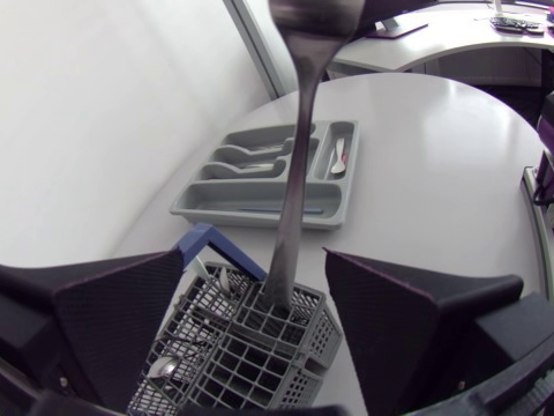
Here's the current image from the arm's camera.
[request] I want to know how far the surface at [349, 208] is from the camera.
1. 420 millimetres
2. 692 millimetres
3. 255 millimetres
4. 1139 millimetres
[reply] 1.
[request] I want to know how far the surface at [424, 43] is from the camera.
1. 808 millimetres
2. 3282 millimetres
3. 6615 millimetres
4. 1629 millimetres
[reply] 1.
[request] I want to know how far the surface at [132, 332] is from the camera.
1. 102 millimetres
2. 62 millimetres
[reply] 2.
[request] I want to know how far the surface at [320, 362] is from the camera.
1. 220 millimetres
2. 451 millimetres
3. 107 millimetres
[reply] 1.
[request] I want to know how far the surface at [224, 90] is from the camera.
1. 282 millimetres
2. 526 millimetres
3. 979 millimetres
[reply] 3.
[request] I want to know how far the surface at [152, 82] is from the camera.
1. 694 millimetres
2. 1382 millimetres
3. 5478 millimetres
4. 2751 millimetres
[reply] 1.
